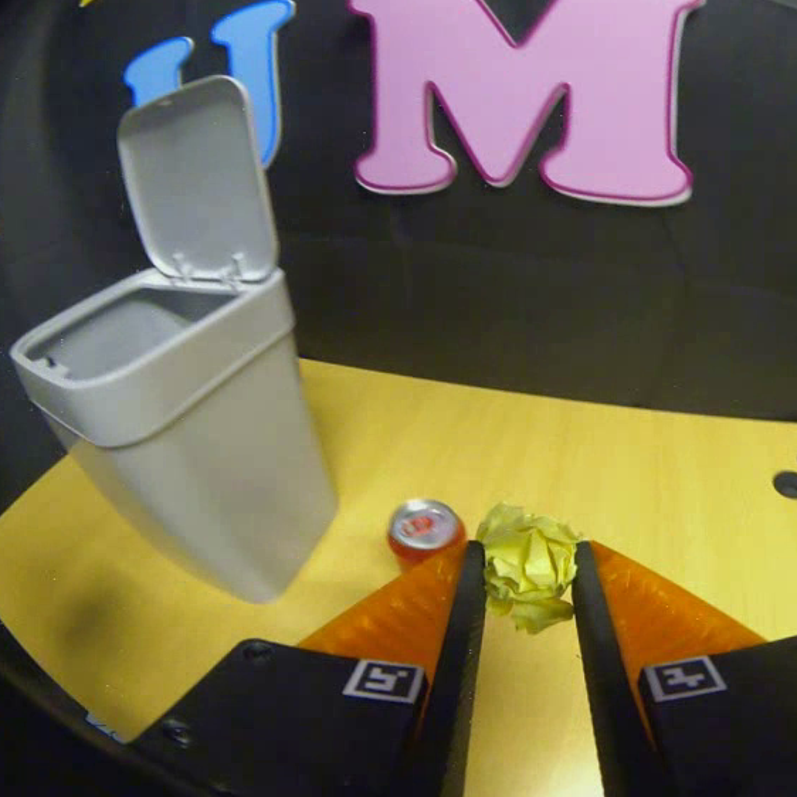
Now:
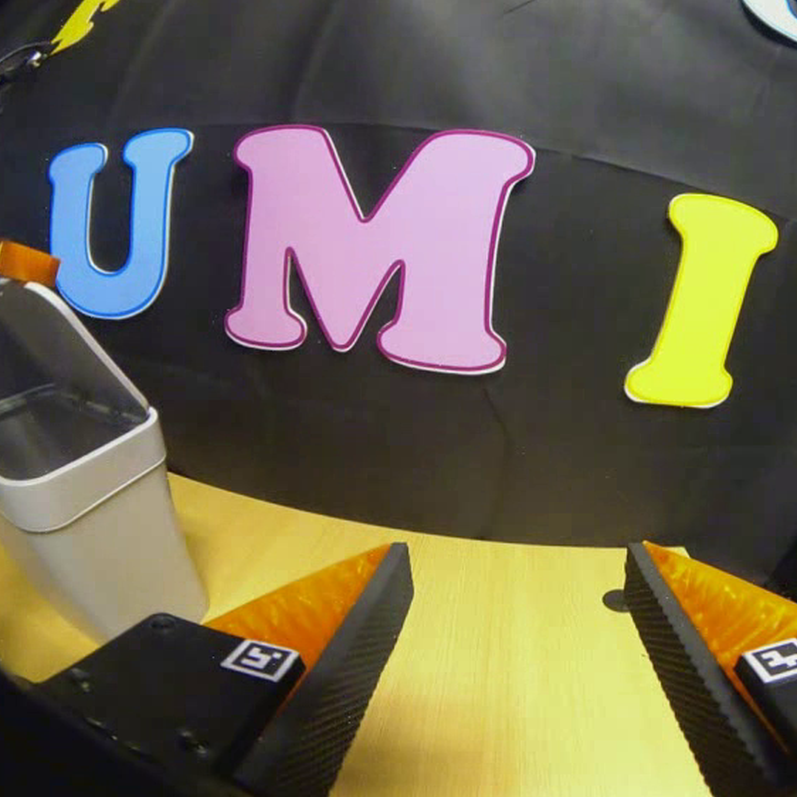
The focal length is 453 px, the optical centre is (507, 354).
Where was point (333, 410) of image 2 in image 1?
[489, 260]
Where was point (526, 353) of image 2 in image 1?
[710, 188]
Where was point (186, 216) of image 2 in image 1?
[295, 79]
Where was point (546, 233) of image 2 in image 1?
[725, 61]
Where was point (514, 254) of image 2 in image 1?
[692, 81]
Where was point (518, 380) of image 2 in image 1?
[702, 216]
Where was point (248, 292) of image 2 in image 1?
[382, 135]
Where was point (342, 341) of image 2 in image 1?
[499, 174]
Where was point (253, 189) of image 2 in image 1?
[377, 33]
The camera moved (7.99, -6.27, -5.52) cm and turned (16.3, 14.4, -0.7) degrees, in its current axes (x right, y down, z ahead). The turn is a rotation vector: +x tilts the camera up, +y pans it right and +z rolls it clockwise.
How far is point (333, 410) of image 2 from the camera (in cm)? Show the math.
Match in image 1: (489, 260)
Lens distortion: too large to triangulate
Estimated depth ≈ 57.3 cm
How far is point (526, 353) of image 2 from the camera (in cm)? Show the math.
Match in image 1: (710, 188)
Lens distortion: too large to triangulate
Estimated depth ≈ 55.6 cm
